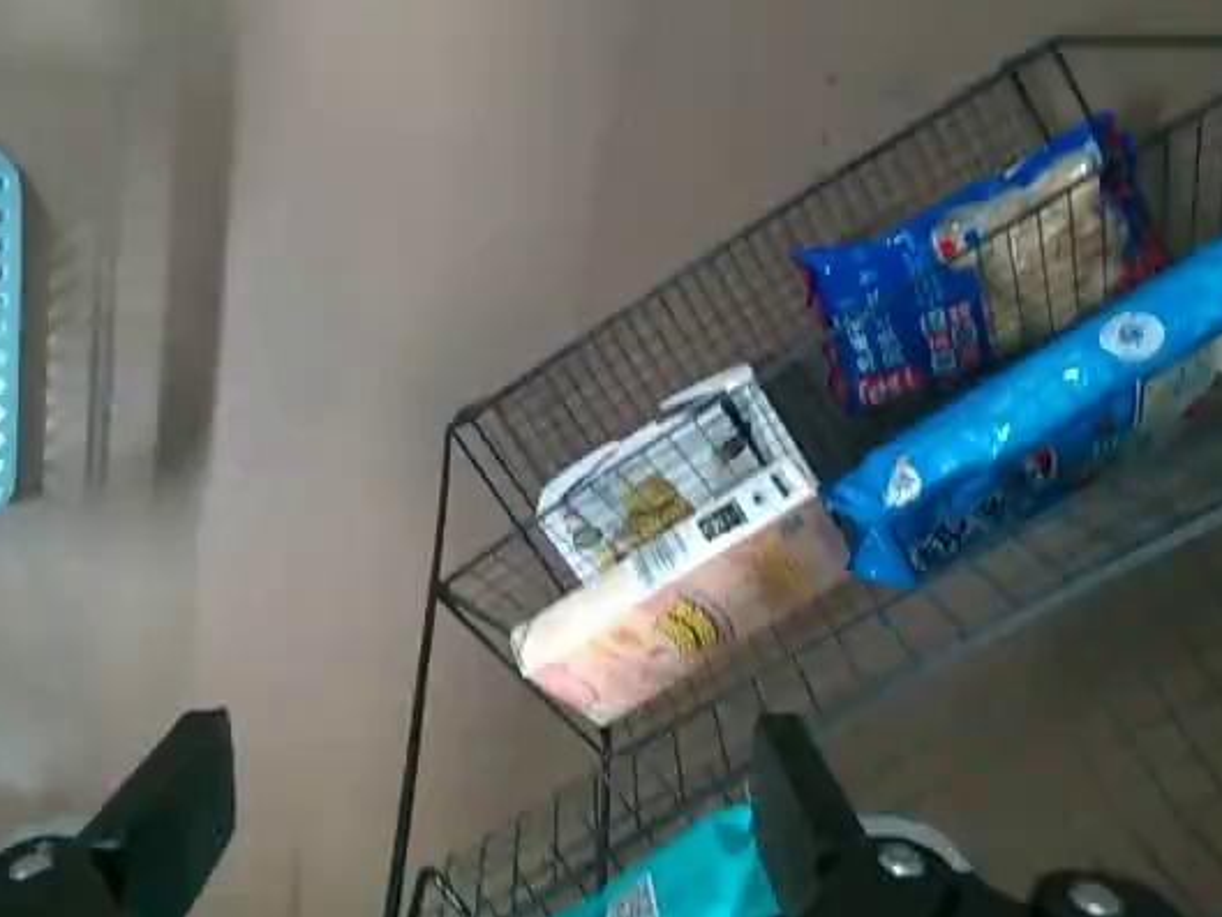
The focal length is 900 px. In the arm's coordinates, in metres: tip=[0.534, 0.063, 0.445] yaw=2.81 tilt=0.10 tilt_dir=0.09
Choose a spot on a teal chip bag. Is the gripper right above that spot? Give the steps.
Teal chip bag: pixel (696, 899)
Where the gripper would land: (600, 385)
Error right in the image ≈ 0.040 m
Error up in the image ≈ -0.082 m
Image right, in the arm's axes = (cos(yaw), sin(yaw)) = (cos(2.81), sin(2.81)) = (-0.946, 0.326)
Image up, in the arm's axes = (-sin(yaw), cos(yaw)) = (-0.326, -0.946)
Move = error right × image right + error up × image up = 0.040 × (-0.946, 0.326) + (-0.082) × (-0.326, -0.946) = (-0.011, 0.091) m
New position = tip + move = (0.534, 0.063) + (-0.011, 0.091) = (0.523, 0.154) m
Distance to move = √((-0.011)² + 0.091²) = 0.092 m
Lined up (within 0.02 m)? 0.092 ≥ 0.02, so no
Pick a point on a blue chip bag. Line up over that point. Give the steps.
Blue chip bag: pixel (1112, 382)
Where the gripper would land: (600, 385)
Error right in the image ≈ 0.215 m
Error up in the image ≈ 0.031 m
Image right, in the arm's axes = (cos(yaw), sin(yaw)) = (cos(2.81), sin(2.81)) = (-0.946, 0.326)
Image up, in the arm's axes = (-sin(yaw), cos(yaw)) = (-0.326, -0.946)
Move = error right × image right + error up × image up = 0.215 × (-0.946, 0.326) + 0.031 × (-0.326, -0.946) = (-0.213, 0.041) m
New position = tip + move = (0.534, 0.063) + (-0.213, 0.041) = (0.321, 0.104) m
Distance to move = √((-0.213)² + 0.041²) = 0.217 m
Lined up before moving (within 0.02 m)? 0.217 ≥ 0.02, so no
